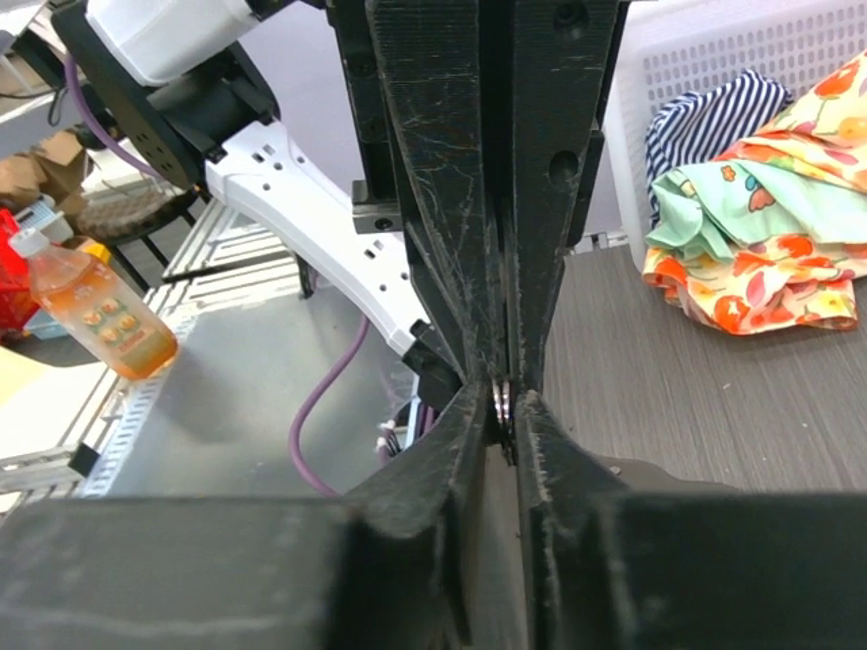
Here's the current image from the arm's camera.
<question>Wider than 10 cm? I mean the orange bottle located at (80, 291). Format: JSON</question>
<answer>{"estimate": false}</answer>
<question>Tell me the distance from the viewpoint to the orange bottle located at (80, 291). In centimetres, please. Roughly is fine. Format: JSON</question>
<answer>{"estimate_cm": 63}</answer>
